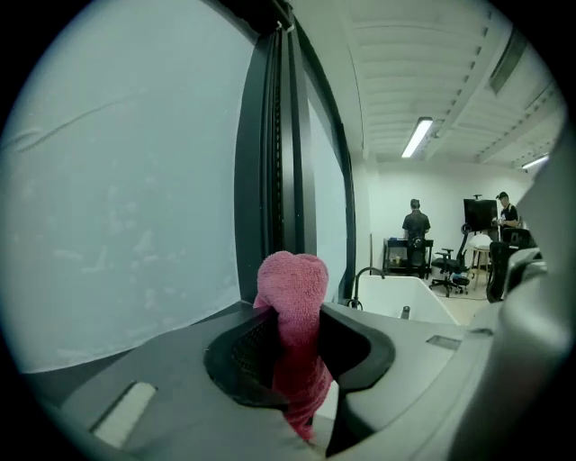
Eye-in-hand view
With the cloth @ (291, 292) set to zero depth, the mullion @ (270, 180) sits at 8 cm.
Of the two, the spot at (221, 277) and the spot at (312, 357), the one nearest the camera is the spot at (312, 357).
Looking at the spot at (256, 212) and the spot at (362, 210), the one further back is the spot at (362, 210).
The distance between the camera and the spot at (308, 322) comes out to 9 cm.
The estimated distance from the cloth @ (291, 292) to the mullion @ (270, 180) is 14 cm.
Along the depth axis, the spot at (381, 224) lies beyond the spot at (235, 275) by 239 cm.
